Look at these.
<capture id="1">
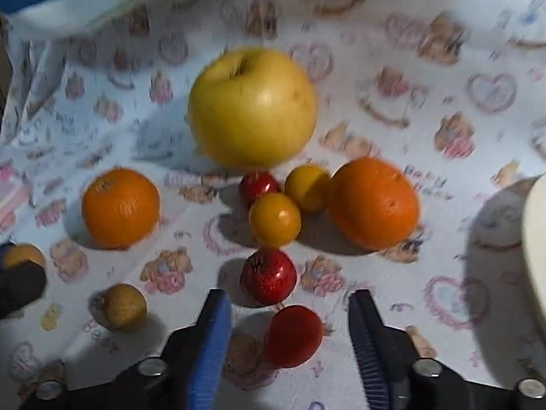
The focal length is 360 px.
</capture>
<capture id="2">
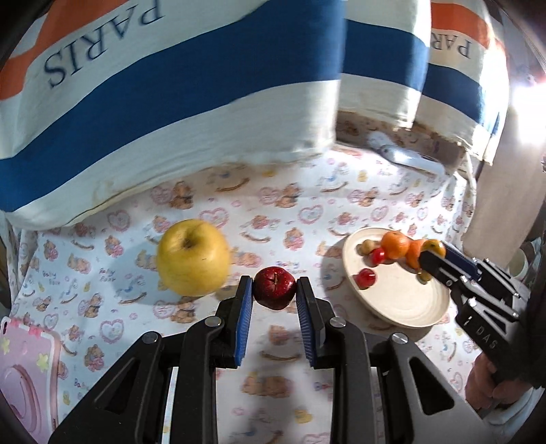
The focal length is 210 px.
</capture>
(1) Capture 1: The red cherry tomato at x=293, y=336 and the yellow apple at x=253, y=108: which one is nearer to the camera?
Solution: The red cherry tomato, I think.
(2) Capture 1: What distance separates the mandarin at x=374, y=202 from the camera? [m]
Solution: It's 0.165 m away.
